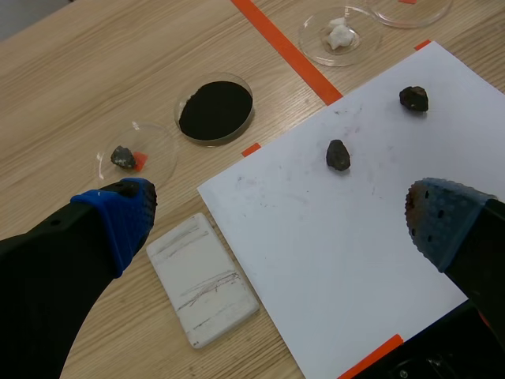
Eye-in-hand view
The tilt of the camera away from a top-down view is 25°.
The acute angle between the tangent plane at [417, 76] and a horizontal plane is 0°.
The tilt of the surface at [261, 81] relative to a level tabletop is 0°.
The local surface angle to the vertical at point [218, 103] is 88°.
